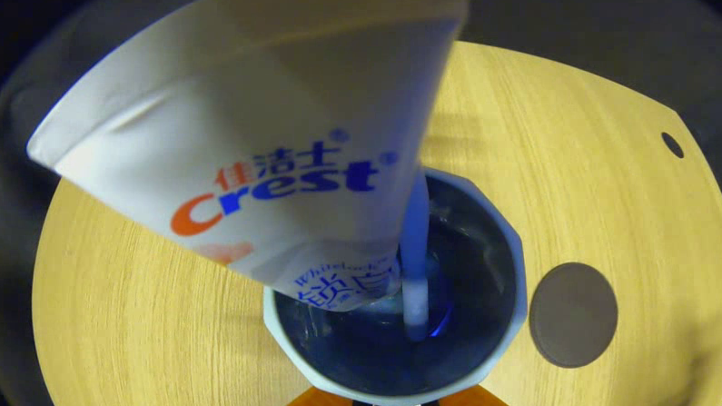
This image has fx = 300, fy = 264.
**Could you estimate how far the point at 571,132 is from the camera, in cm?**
about 28.5 centimetres

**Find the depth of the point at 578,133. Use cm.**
about 28.3 centimetres

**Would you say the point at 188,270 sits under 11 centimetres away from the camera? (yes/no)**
no

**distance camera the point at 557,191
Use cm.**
about 25.7 centimetres

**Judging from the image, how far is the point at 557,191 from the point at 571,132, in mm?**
about 108 millimetres

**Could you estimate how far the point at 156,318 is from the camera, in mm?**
about 232 millimetres

